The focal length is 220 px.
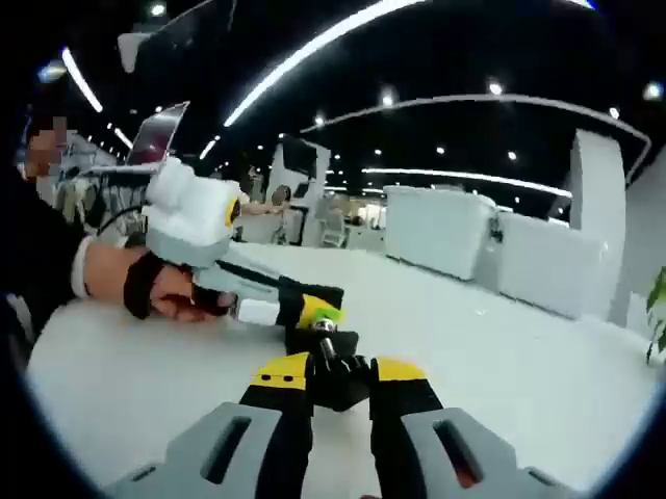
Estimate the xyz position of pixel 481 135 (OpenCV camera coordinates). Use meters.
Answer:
(2.487, -2.062, 2.963)

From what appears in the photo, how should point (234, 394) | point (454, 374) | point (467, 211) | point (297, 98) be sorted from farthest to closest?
point (297, 98)
point (467, 211)
point (454, 374)
point (234, 394)

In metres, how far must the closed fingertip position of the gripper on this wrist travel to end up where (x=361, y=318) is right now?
0.138

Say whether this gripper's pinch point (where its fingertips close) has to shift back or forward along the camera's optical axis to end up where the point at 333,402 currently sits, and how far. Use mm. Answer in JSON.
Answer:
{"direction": "back", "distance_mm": 38}

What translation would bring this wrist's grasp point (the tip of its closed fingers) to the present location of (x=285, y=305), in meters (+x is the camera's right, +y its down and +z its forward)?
(-0.055, -0.014, 0.032)

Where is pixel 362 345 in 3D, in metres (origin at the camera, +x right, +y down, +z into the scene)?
(0.020, 0.094, 0.201)

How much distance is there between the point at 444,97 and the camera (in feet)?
7.049

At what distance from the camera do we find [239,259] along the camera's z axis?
192 mm

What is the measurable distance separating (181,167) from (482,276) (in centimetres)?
85.8

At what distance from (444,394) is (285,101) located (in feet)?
14.188

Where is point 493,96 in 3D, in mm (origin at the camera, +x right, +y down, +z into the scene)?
(1824, -1865, 1666)

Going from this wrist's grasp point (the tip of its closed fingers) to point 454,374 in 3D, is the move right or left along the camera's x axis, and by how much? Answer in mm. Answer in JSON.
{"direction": "right", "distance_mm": 93}

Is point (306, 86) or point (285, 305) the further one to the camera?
point (306, 86)

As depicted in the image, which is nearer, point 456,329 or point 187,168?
point 187,168

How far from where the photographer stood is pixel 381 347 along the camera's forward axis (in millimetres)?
201

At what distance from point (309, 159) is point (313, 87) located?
1.868m

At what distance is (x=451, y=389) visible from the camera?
141mm

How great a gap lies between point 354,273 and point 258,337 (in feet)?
1.083

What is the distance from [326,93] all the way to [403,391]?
3.890 metres

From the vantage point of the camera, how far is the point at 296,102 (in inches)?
127.86

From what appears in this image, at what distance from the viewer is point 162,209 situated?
0.111 metres

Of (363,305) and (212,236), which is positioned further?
(363,305)

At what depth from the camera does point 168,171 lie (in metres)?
0.106

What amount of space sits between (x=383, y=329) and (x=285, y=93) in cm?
401.4

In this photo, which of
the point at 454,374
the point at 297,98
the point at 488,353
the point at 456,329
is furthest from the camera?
the point at 297,98

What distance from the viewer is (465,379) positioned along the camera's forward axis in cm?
15.3

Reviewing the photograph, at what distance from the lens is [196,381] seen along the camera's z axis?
9.9 cm
